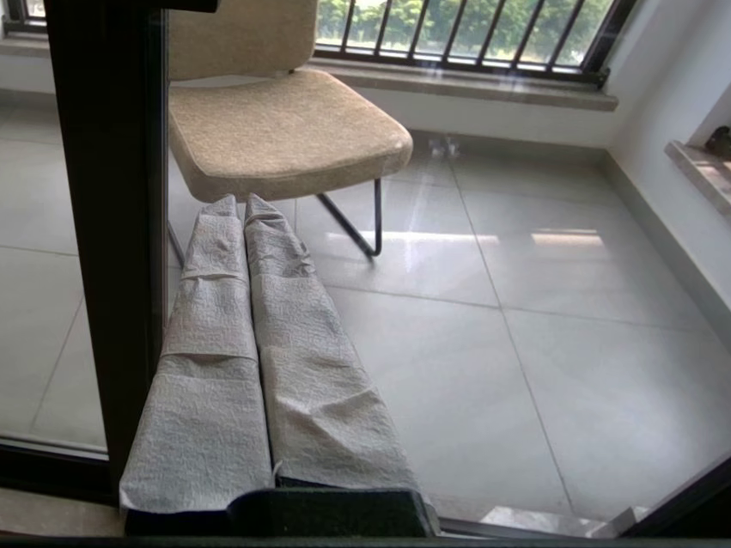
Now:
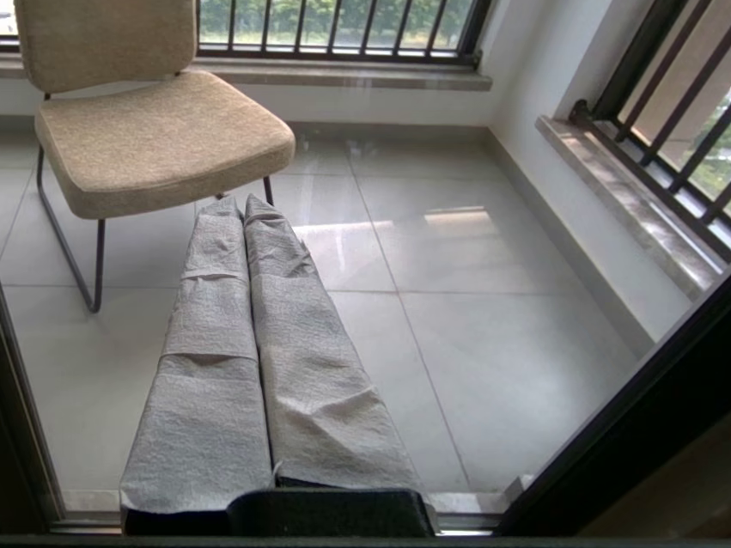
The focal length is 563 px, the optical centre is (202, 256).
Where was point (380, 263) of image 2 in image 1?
[482, 277]
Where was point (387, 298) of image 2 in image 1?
[490, 312]
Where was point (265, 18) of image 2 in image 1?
[382, 23]
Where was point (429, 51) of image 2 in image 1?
[551, 67]
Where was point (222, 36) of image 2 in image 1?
[333, 38]
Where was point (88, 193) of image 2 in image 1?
[210, 177]
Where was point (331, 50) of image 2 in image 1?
[447, 58]
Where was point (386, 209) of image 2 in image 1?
[491, 224]
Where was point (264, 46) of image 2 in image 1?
[378, 51]
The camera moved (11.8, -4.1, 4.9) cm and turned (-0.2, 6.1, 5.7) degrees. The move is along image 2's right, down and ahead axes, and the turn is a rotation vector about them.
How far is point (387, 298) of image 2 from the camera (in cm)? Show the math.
In image 1: (490, 312)
Lens distortion: small
With the camera's turn undone = (490, 312) rotated by (0.2, -6.1, -5.7) degrees = (422, 283)
Parallax in x = 422 - 387 = 35 px
Pixels from centre = 422 - 202 = 220 px
Depth = (focal length * move right - pixels from centre * move ahead) / parallax = (563 * 11.8 - 220 * 4.9) / 35 = (6643.4 - 1078) / 35 = 5565.4 / 35 = 159.0 cm
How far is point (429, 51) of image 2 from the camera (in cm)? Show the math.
In image 1: (551, 67)
Lens distortion: small
With the camera's turn undone = (551, 67) rotated by (0.2, -6.1, -5.7) degrees = (454, 46)
Parallax in x = 454 - 429 = 25 px
Pixels from centre = 454 - 202 = 252 px
Depth = (focal length * move right - pixels from centre * move ahead) / parallax = (563 * 11.8 - 252 * 4.9) / 25 = (6643.4 - 1234.8) / 25 = 5408.6 / 25 = 216.3 cm
